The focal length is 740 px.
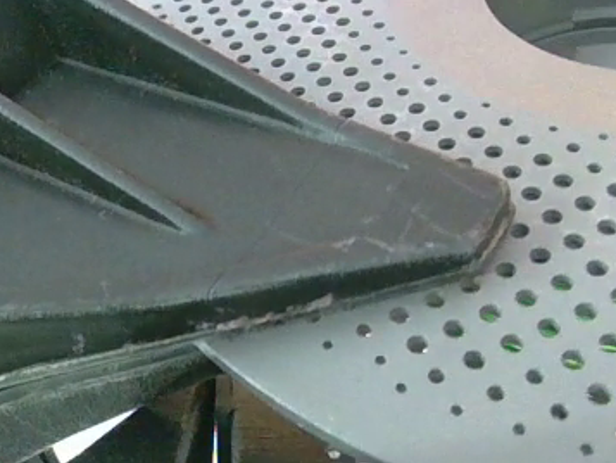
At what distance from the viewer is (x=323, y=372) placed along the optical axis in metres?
0.085

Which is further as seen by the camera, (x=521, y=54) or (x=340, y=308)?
(x=521, y=54)

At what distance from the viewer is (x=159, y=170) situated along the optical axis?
0.099m

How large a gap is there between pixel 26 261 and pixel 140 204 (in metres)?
0.016

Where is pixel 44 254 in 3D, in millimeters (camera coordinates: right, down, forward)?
(-33, 3, 92)

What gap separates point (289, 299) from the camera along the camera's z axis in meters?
0.086

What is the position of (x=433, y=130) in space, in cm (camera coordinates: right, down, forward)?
(1.7, -1.3, 10.2)

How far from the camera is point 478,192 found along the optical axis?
90mm

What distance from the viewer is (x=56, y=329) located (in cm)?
8.2

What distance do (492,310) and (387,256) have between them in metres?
0.014

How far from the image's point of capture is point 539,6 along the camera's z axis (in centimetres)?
13.6

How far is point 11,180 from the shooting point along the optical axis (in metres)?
0.101

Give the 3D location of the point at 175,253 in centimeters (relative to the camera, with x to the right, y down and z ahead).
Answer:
(-1.6, 0.3, 8.9)

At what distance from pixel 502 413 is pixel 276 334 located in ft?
0.089

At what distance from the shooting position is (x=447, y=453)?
7.6cm

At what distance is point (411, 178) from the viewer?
93 mm

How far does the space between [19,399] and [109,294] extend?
2.4 centimetres

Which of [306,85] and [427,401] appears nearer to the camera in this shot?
[427,401]

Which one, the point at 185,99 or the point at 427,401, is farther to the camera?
the point at 185,99

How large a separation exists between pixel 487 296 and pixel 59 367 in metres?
0.052

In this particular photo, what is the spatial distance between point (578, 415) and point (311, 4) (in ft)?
0.267
